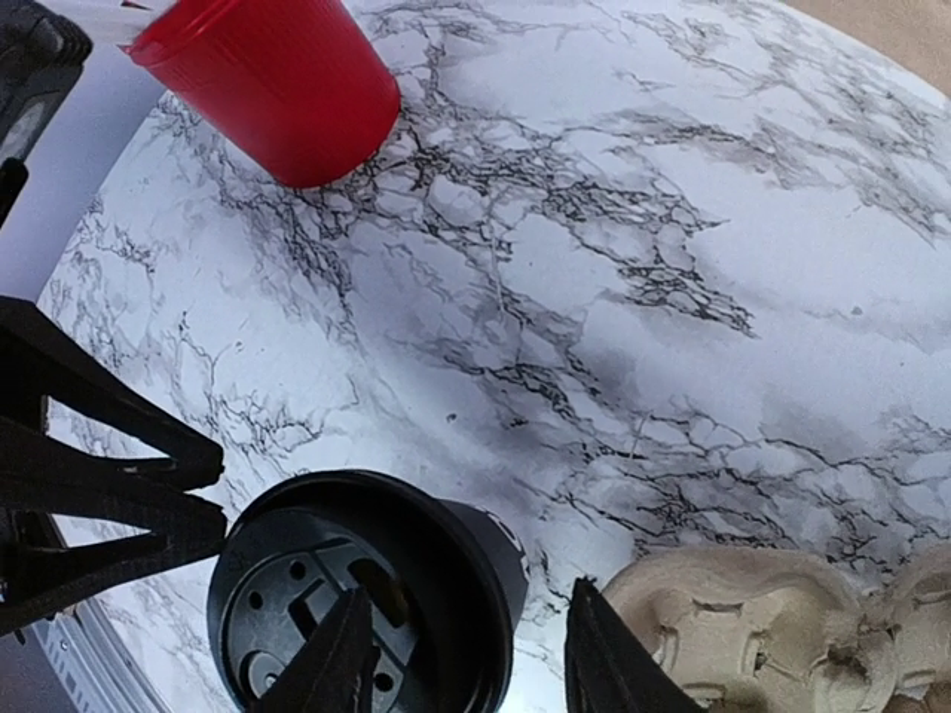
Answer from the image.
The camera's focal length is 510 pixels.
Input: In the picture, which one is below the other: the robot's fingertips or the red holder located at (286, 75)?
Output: the robot's fingertips
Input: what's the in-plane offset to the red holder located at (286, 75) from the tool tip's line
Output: 8.8 cm to the left and 11.5 cm up
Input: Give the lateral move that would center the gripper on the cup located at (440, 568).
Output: 0.6 cm to the left
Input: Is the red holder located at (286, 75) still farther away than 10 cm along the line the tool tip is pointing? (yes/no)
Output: yes
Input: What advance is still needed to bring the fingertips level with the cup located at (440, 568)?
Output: 1.6 cm
